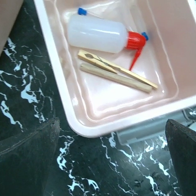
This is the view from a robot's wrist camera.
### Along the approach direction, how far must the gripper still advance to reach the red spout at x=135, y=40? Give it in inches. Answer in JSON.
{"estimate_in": 8.9}

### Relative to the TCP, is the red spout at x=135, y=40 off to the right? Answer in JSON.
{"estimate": true}

